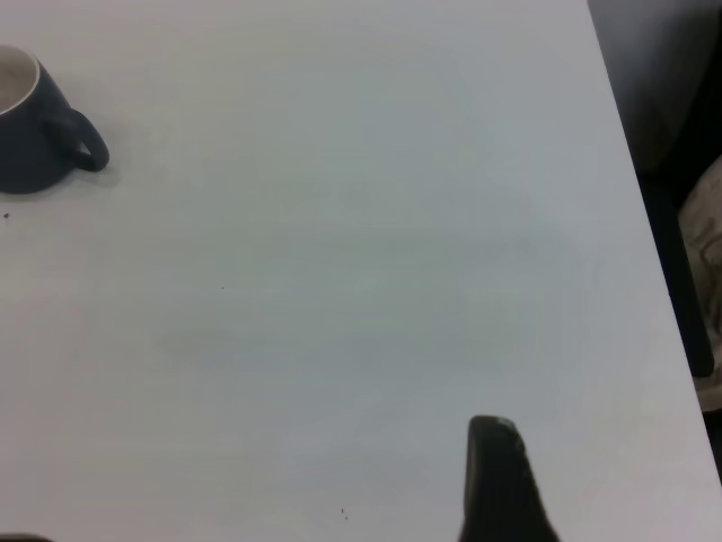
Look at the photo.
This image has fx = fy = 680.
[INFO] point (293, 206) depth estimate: 22.2 in.
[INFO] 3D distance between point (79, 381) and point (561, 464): 13.4 in.
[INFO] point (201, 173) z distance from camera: 22.8 in.
